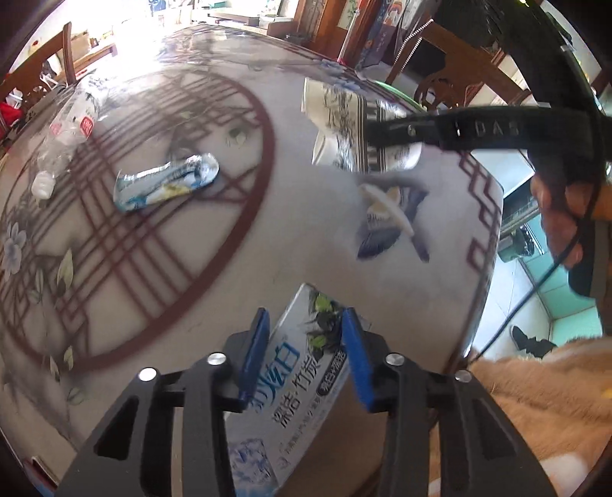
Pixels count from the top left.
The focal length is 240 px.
[request] Work out whether the toothpaste box at pixel 295,375 or the surface at 191,222 is the more distant one.
[reply] the surface at 191,222
[request] Is the worktop at pixel 237,275 less than 30cm out from the lens? Answer yes or no.
[reply] yes
[request] Which is the far one, the surface at 377,424 or the surface at 161,80?
[reply] the surface at 161,80
[request] Is the surface at 242,211 further away from the camera than the surface at 470,119? Answer yes or no.
[reply] yes
